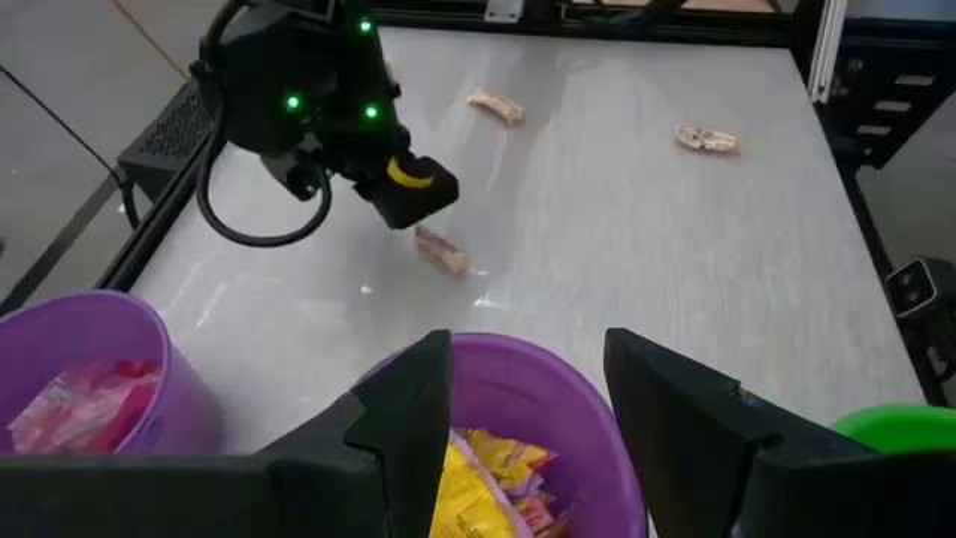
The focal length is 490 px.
Q: how far is the wider purple bucket at <100, 326> in front of gripper along the direction its pointing
[centimetres] Answer in JSON.
A: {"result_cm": 21.8}
Q: gripper-frame offset to the green bucket at <901, 426>? [centimetres] Answer in JSON. Positive means right and up and forward.
A: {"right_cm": 20.9, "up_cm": -10.6, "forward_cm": 11.3}
Q: How should I move, left or right, to get my gripper in line with the wider purple bucket at <100, 326>? Answer in JSON.
A: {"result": "left"}
